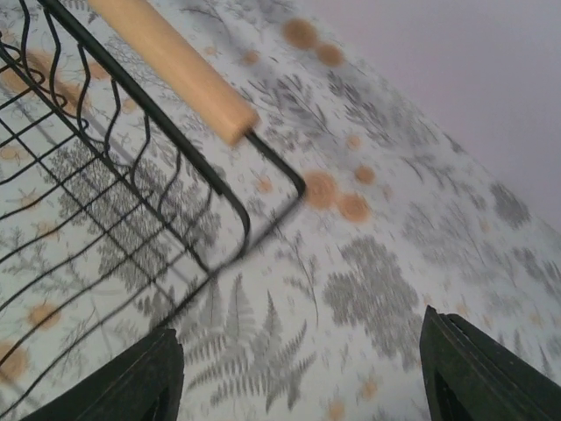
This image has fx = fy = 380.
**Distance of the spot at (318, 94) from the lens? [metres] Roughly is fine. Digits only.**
0.40

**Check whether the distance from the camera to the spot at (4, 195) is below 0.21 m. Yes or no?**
No.

